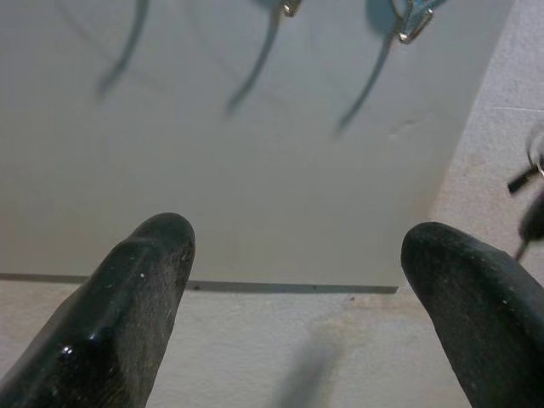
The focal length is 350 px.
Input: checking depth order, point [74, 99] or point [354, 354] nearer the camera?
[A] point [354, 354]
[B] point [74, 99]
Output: B
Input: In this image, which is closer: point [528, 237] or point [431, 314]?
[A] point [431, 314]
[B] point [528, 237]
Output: A
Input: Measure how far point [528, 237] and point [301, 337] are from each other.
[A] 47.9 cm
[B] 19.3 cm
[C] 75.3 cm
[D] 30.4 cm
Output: B
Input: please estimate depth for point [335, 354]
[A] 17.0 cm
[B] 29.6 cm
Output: B
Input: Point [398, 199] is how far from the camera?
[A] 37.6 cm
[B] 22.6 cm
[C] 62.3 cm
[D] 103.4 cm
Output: B
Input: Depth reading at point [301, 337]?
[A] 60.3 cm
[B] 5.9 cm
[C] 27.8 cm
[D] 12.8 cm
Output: C
